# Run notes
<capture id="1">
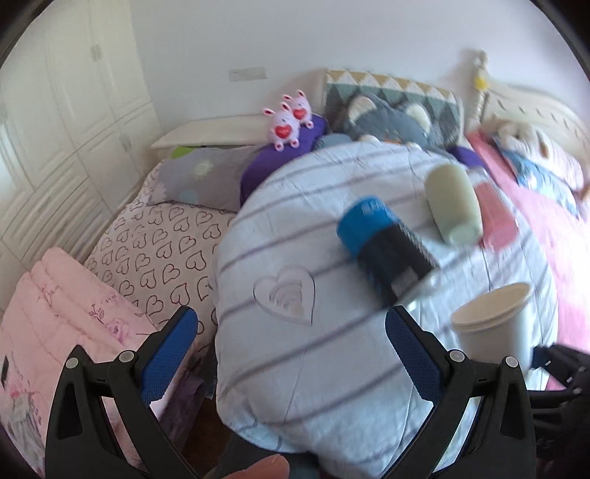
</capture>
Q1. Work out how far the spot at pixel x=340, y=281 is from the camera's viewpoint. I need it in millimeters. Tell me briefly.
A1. 234 millimetres.

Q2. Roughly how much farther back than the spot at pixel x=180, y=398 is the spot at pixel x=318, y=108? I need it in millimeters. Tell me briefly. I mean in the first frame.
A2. Looks like 438 millimetres.

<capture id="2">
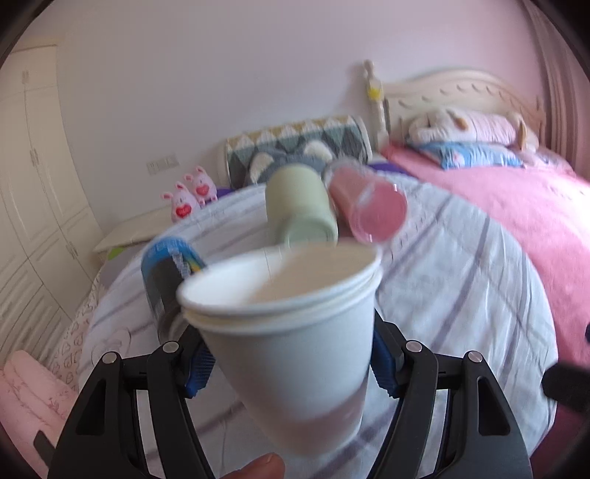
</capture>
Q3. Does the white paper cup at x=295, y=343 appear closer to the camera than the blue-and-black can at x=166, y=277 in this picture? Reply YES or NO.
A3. YES.

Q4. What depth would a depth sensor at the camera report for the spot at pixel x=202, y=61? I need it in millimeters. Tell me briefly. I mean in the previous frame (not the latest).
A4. I'd estimate 1055 millimetres.

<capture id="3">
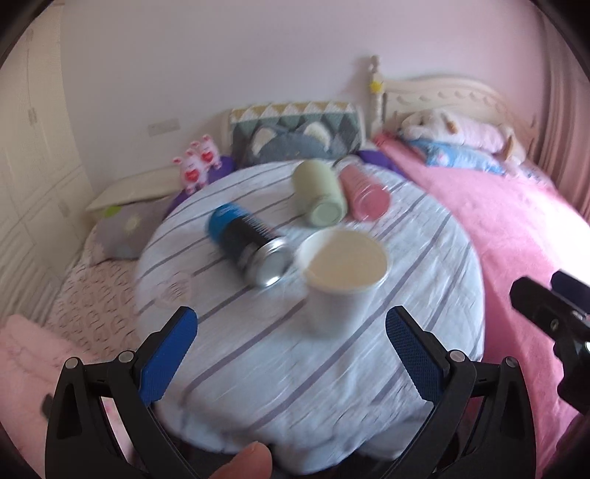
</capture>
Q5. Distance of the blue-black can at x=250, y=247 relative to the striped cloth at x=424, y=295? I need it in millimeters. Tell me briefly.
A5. Best guess: 208 millimetres.

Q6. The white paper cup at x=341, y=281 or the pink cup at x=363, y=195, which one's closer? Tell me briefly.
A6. Pretty sure it's the white paper cup.

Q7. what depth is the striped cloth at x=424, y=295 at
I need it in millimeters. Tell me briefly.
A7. Somewhere near 230 millimetres.

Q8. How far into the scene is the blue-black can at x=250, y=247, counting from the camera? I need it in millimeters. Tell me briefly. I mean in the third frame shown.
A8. Depth: 235 millimetres.

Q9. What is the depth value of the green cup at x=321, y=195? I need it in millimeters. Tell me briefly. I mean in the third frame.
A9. The green cup at x=321, y=195 sits about 313 millimetres away.

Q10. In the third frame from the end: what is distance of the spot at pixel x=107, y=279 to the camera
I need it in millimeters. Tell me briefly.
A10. I'd estimate 782 millimetres.

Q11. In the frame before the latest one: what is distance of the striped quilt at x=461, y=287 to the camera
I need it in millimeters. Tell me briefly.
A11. Estimated at 146 millimetres.

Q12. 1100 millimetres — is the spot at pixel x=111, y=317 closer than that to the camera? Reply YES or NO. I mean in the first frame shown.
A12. YES.

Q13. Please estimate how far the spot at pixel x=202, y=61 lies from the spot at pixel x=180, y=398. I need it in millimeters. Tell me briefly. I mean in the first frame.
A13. It comes to 1777 millimetres.

